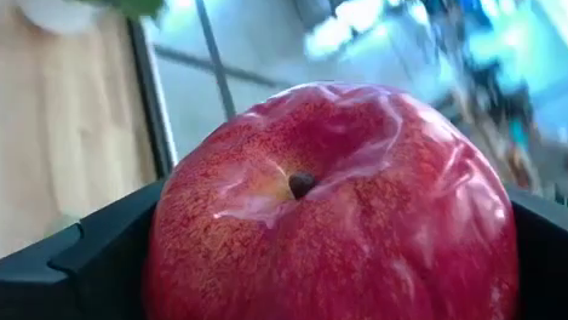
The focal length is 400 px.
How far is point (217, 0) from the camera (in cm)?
255.2
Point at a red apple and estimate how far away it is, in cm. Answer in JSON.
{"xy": [334, 232], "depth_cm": 6.6}
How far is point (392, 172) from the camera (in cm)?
7.1
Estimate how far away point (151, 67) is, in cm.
61.3
